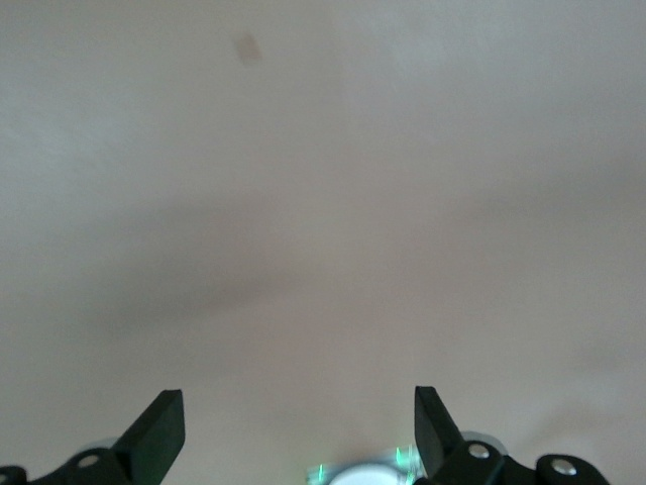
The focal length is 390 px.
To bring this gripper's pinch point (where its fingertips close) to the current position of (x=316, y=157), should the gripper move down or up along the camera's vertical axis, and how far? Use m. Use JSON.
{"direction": "up", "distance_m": 0.173}

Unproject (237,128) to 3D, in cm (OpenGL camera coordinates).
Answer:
(-10.6, 14.1, -46.8)

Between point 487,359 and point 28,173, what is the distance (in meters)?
0.674

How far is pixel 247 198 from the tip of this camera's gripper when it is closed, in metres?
0.364

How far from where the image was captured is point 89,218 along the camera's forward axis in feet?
1.610

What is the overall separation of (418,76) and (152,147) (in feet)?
1.076

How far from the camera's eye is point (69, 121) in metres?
0.453

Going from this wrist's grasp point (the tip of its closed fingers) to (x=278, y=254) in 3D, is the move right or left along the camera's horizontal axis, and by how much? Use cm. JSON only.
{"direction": "left", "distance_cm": 5.4}

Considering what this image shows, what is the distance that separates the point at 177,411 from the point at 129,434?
3.0cm

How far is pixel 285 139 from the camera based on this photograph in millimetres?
475

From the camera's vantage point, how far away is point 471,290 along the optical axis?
1.834 ft

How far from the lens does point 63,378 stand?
0.563 m

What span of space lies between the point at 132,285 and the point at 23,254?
0.139 meters

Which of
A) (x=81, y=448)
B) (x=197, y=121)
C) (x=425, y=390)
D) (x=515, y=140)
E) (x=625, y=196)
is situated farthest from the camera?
(x=81, y=448)

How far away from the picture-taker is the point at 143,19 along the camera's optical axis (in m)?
0.424

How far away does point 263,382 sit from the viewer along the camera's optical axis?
58.7 centimetres

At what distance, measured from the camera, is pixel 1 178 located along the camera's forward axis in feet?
1.538

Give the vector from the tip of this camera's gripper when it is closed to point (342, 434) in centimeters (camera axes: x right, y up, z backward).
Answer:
(3.7, -24.2, -46.5)

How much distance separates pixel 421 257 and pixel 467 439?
34.3 centimetres

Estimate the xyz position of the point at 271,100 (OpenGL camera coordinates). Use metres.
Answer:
(-0.065, 0.172, -0.460)

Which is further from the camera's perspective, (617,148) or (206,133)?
(617,148)

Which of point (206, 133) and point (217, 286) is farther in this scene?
point (217, 286)

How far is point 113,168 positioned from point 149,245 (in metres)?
0.104

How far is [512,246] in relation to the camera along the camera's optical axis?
540 millimetres

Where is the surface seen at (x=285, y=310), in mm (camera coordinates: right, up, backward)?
(-58, -90, -551)

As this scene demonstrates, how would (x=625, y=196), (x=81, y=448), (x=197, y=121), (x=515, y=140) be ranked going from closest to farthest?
(x=197, y=121), (x=515, y=140), (x=625, y=196), (x=81, y=448)

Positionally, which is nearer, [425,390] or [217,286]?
[425,390]
